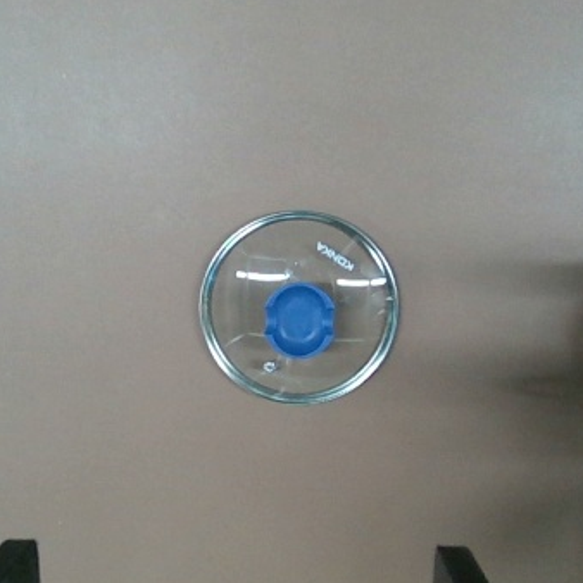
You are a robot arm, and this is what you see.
The camera is separated from the lid at (299, 290) by 52.7 cm.
For the lid at (299, 290), the width is 17.2 cm.
